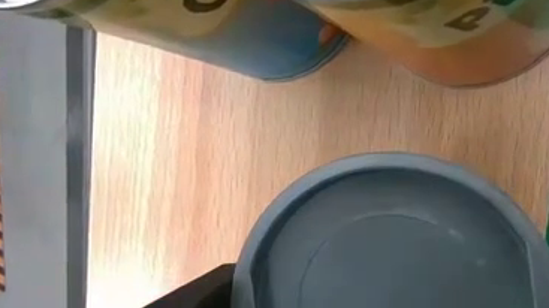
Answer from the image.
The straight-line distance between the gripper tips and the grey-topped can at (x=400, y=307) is 13 millimeters.
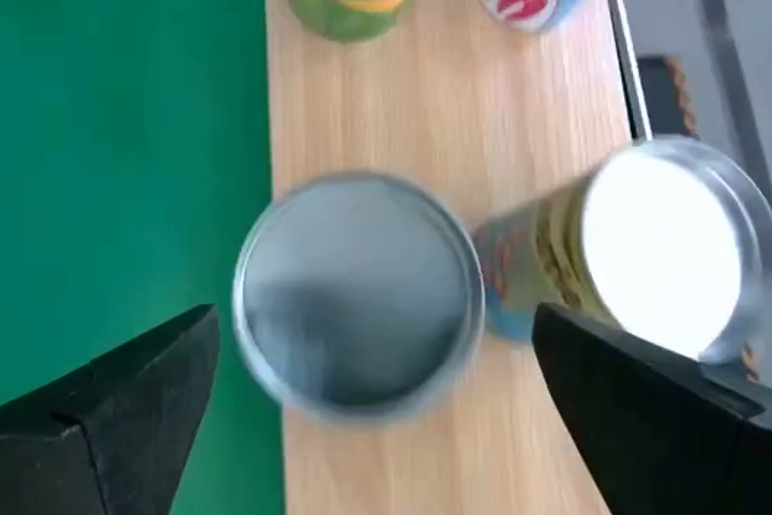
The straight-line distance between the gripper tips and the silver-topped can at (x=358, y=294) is 24 millimeters.
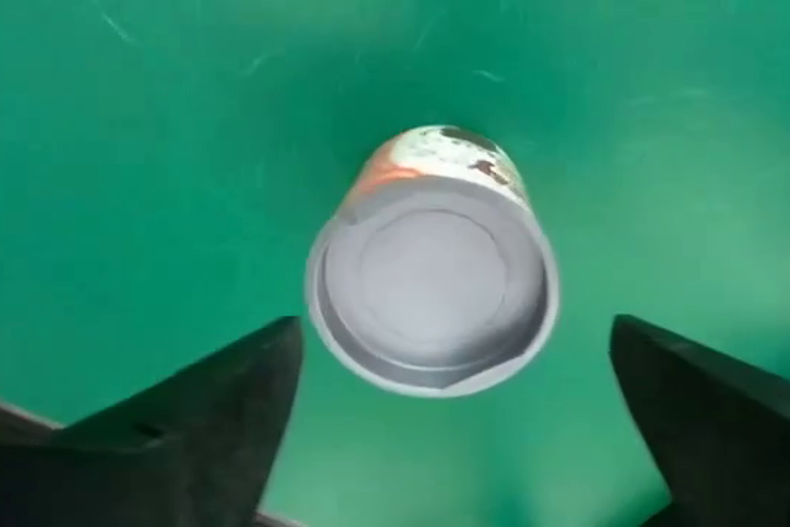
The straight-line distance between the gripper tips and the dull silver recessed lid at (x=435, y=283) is 26 millimeters.
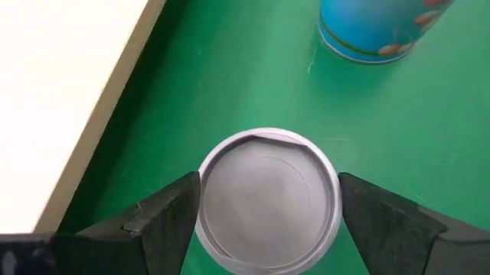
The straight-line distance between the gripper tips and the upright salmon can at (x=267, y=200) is 8 millimeters.
